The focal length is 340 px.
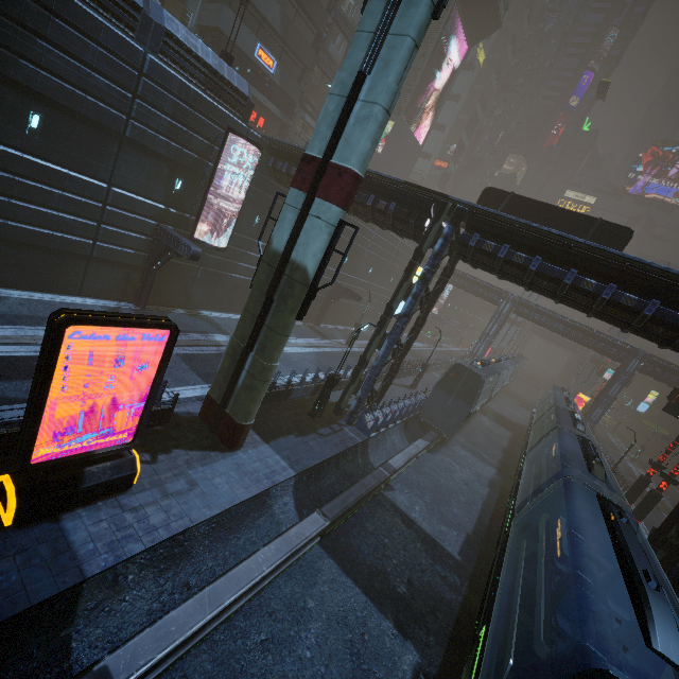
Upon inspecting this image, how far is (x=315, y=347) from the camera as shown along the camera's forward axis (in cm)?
2817

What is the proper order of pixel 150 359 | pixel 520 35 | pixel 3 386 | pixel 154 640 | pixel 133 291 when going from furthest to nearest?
1. pixel 520 35
2. pixel 133 291
3. pixel 150 359
4. pixel 3 386
5. pixel 154 640

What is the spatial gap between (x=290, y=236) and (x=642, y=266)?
12434 mm

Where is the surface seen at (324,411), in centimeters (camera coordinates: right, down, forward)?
(-83, 388, 1839)

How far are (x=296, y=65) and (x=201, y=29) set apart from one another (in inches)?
320

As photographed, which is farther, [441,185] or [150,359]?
[441,185]

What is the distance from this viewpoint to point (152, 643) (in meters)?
6.77

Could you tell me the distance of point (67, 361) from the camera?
12.7 meters

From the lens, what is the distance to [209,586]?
8195 mm

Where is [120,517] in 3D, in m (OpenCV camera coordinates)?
(-5.40, 4.38, 8.38)

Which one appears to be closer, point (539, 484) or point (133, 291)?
point (539, 484)

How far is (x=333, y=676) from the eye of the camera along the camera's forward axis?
8305mm

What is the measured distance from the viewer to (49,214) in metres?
15.1

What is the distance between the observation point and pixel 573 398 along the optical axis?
186 ft

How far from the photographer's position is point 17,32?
39.3 feet

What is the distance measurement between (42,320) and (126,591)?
12.2 metres

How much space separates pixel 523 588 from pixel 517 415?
3880 cm

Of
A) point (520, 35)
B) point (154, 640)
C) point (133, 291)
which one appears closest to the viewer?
point (154, 640)

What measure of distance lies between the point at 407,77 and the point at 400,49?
46.4 meters

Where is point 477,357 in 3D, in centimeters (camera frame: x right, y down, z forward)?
(1743, 220, 4275)

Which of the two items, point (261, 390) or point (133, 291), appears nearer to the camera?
point (261, 390)

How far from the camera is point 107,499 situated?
864 cm

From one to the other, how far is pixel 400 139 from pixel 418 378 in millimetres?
37619
